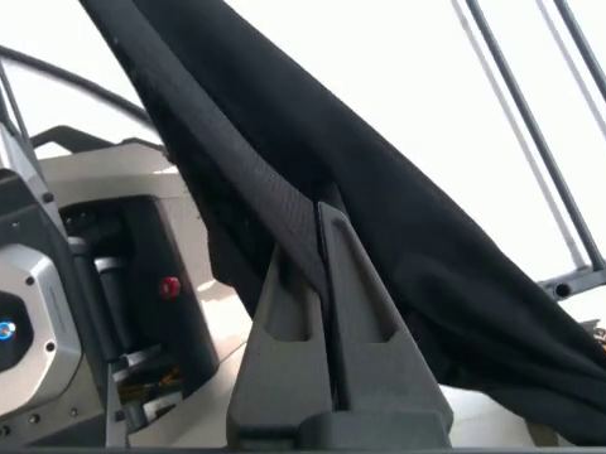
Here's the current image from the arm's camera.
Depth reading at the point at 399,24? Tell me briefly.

Close to 811mm.

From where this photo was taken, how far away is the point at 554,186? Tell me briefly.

759mm from the camera.

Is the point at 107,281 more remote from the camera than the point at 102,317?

yes

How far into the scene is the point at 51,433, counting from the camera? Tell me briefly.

332mm or so.

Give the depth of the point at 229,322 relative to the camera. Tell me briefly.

About 534mm from the camera.

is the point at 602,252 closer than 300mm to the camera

no

